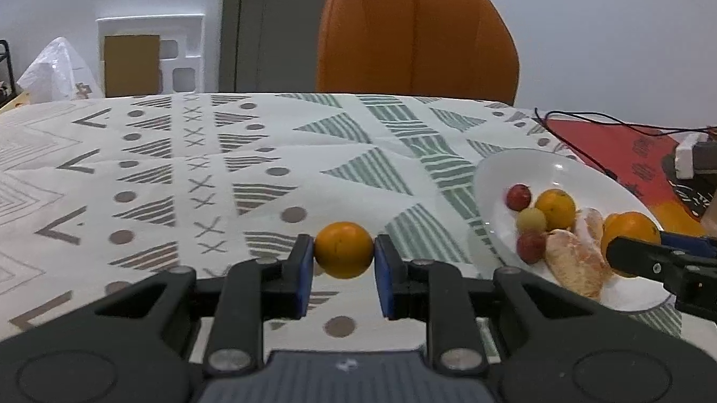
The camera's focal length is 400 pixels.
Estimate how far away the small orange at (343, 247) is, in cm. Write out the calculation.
Physical span ≈ 2.1 cm
Edges: (343, 221), (343, 278)
Apparent span = 278 − 221 = 57 px
Distance from the camera = focal length × physical span ÷ apparent span = 400 × 2.1 ÷ 57 = 14.7 cm
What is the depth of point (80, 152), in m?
0.302
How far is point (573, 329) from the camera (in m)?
0.061
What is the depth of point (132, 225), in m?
0.242
